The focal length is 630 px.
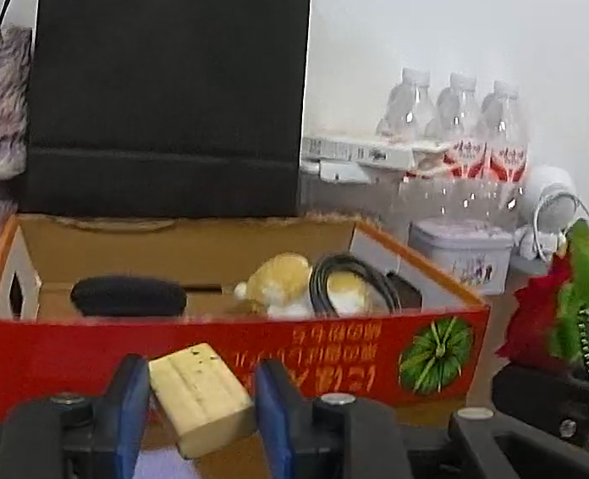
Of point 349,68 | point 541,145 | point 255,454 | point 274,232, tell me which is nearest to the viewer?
point 255,454

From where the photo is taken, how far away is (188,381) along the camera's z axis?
0.148m

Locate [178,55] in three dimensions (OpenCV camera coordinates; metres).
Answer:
(-0.103, -0.168, 0.553)

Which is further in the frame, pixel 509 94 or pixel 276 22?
pixel 509 94

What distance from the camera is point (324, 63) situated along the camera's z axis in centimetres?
70.0

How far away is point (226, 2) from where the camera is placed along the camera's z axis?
54.8 centimetres

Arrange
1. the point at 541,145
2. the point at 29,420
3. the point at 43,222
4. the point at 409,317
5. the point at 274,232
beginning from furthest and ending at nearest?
the point at 541,145, the point at 274,232, the point at 43,222, the point at 409,317, the point at 29,420

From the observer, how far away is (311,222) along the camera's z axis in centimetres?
60.5

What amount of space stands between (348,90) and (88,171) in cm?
31.6

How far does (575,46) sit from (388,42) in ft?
0.918

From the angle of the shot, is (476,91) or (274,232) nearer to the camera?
(274,232)

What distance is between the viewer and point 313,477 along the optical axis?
0.102 m

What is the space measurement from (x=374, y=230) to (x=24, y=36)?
0.380 meters

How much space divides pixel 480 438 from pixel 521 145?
706 mm

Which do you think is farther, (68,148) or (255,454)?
(68,148)

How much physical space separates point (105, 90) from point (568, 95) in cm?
59.8

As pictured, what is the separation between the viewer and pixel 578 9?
75.4cm

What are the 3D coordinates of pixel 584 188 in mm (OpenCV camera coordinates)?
(413, -68, 827)

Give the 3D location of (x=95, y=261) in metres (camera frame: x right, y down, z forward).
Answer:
(-0.178, 0.020, 0.548)

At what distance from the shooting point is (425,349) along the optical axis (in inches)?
16.08

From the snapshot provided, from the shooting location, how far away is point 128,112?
0.557 m

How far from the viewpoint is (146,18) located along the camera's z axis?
0.539 m

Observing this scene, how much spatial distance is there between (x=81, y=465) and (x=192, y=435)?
43 mm
